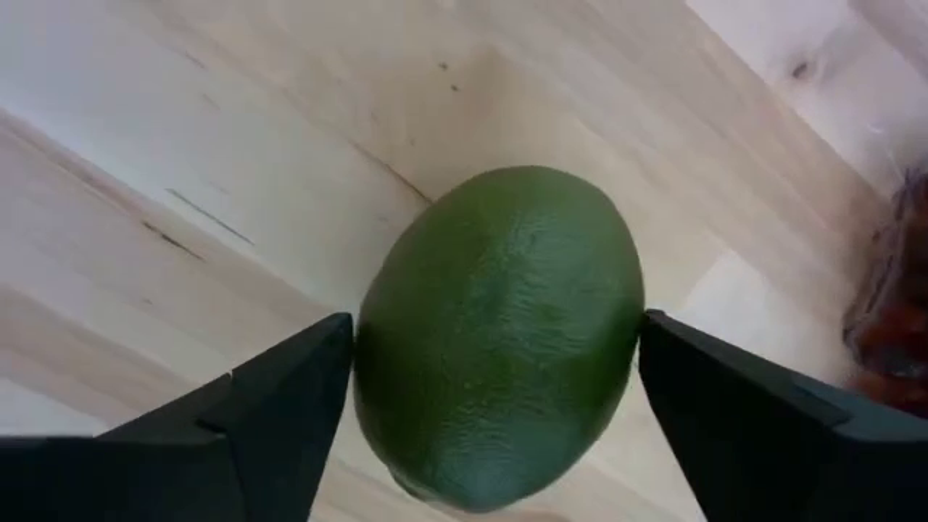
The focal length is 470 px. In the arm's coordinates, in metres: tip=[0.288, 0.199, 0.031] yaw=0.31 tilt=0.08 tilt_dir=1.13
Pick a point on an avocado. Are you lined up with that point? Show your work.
Avocado: pixel (502, 334)
Where the gripper would land: (506, 338)
Offset right in the picture ≈ -0.002 m
Offset up in the picture ≈ 0.007 m
Picture right, in the arm's axes = (cos(yaw), sin(yaw)) = (cos(0.31), sin(0.31)) = (0.952, 0.305)
Picture up, in the arm's axes = (-sin(yaw), cos(yaw)) = (-0.305, 0.952)
Move = offset right · picture right + offset up · picture up = -0.002 · (0.952, 0.305) + 0.007 · (-0.305, 0.952) = (-0.004, 0.006) m
Target = tip + move = (0.288, 0.199) + (-0.004, 0.006) = (0.284, 0.205) m
Length of the move = √((-0.004)² + 0.006²) = 0.007 m
Lined up (within 0.02 m)? 0.007 < 0.02, so yes
